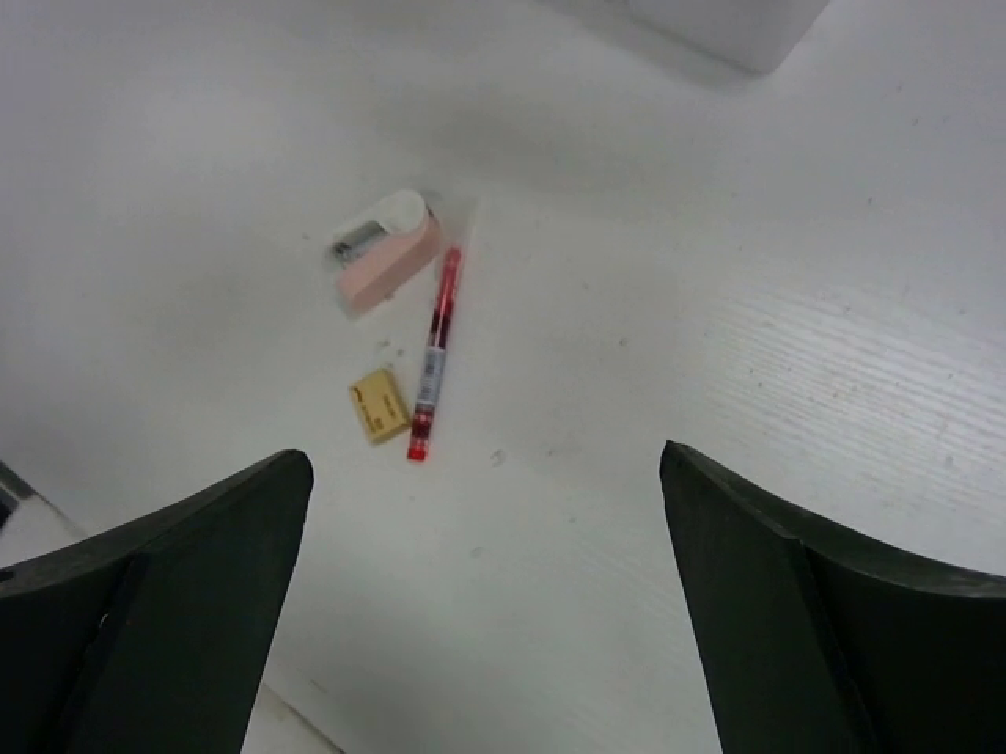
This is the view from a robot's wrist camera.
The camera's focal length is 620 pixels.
Q1. Before I do anything, I need to know how wide the pink eraser seen at <374, 274> is.
A1. 3.9 cm.

Q2. Before I do anything, I need to know how wide the yellow eraser seen at <374, 396> is.
A2. 2.3 cm.

Q3. Tell me how long the yellow eraser seen at <374, 396> is, end to end.
A3. 3.4 cm.

Q4. Depth reading at the yellow eraser seen at <374, 396>?
A4. 31.8 cm.

Q5. So how far away from us is the red pen in this picture?
A5. 31.9 cm.

Q6. Give an estimate of the overall length of the pink eraser seen at <374, 274>.
A6. 6.2 cm.

